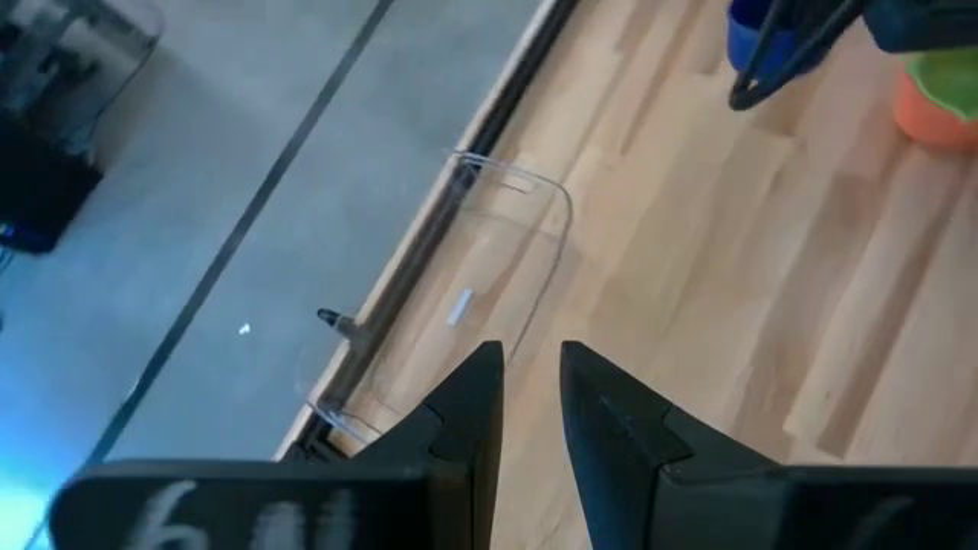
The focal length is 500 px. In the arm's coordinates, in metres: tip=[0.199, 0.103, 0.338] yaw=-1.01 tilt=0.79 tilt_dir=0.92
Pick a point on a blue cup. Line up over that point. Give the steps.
Blue cup: pixel (741, 32)
Where the gripper would land: (645, 444)
Offset right in the image ~ 0.108 m
Offset up in the image ~ 0.269 m
Image right, in the arm's axes = (cos(yaw), sin(yaw)) = (cos(-1.01), sin(-1.01)) = (0.532, -0.847)
Image up, in the arm's axes = (-sin(yaw), cos(yaw)) = (0.847, 0.532)
Move = offset right * image right + offset up * image up = 0.108 * (0.532, -0.847) + 0.269 * (0.847, 0.532) = (0.285, 0.052) m
Goal = tip + move = (0.199, 0.103) + (0.285, 0.052) = (0.484, 0.155) m
Length of the move = sqrt(0.285**2 + 0.052**2) = 0.290 m
Lined up already (within 0.02 m)? 0.290 >= 0.02, so no
